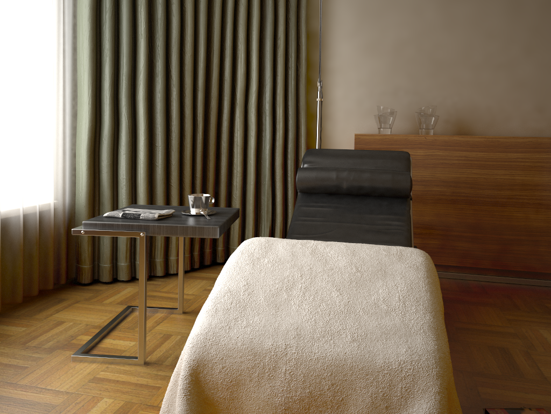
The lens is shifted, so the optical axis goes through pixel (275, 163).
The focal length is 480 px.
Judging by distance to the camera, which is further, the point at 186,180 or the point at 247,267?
the point at 186,180

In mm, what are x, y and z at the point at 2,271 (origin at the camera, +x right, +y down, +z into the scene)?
(-1274, 499, 2217)

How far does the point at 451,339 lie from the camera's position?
6.72 ft

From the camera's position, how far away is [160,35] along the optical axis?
9.10ft

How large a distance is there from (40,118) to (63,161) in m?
0.26

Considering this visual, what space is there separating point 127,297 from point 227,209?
81cm

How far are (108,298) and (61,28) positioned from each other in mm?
1438

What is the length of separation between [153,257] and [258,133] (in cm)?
107

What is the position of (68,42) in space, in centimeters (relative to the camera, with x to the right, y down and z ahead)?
(-112, -65, 256)

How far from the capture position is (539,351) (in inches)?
76.8

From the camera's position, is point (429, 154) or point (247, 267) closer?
point (247, 267)

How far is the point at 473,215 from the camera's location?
2.94 metres

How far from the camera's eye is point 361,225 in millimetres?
2231

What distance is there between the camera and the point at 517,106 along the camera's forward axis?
3.26m

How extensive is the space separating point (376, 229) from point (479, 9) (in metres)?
1.99

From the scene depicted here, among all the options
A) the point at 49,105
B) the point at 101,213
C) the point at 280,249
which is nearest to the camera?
the point at 280,249

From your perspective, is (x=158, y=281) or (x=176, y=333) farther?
(x=158, y=281)

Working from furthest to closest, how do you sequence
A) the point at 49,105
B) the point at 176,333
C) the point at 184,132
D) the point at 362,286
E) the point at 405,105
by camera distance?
1. the point at 405,105
2. the point at 184,132
3. the point at 49,105
4. the point at 176,333
5. the point at 362,286

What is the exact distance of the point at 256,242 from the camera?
151cm

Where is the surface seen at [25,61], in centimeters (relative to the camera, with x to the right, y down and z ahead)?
(-121, -50, 230)

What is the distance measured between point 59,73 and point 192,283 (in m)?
1.37

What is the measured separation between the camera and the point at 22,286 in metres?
2.27

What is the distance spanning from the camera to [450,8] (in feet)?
10.9
